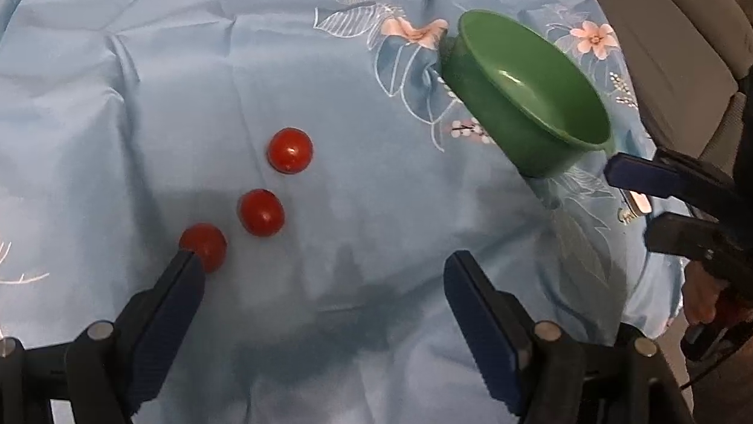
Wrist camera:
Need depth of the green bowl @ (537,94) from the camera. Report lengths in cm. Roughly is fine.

43

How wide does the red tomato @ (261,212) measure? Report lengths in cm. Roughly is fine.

3

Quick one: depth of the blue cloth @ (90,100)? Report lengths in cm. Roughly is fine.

21

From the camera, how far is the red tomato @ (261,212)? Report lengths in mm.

217

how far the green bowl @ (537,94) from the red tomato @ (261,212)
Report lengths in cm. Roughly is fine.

40

